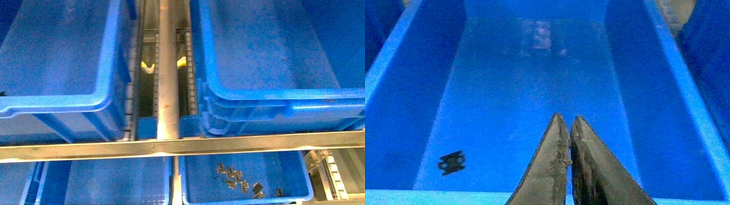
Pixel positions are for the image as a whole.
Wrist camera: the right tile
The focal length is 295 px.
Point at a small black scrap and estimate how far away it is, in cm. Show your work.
Pixel: (452, 161)
Edge pixels: (438, 168), (465, 158)
Span in the image = √((465 − 438)² + (168 − 158)²) = 29 px
True span ≈ 3.8 cm
Distance = focal length × true span ÷ span in the image = 295 × 3.8 ÷ 29 = 38.7 cm
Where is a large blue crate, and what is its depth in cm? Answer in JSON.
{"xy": [491, 166], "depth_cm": 40.6}
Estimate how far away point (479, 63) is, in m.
0.570
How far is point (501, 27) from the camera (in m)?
0.655
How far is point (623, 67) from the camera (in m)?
0.529
